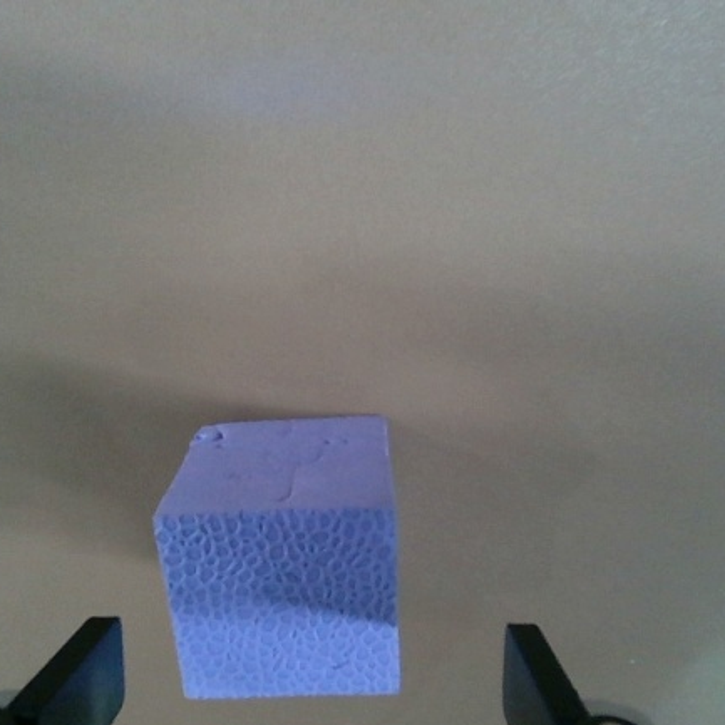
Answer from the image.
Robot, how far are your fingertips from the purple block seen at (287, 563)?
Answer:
3.1 cm
